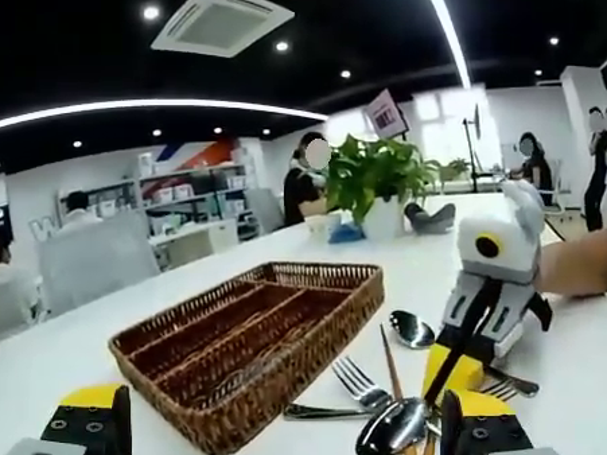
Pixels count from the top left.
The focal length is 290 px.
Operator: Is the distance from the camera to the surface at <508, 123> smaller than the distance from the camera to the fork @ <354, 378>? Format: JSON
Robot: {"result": false}
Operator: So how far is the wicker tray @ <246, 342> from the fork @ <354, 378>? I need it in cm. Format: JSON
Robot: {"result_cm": 13.0}
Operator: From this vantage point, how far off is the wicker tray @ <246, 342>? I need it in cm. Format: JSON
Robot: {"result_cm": 30.0}
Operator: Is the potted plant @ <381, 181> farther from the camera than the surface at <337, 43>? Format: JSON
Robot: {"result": false}
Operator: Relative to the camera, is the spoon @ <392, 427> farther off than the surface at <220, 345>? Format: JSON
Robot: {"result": false}
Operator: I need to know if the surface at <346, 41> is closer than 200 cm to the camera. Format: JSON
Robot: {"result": false}
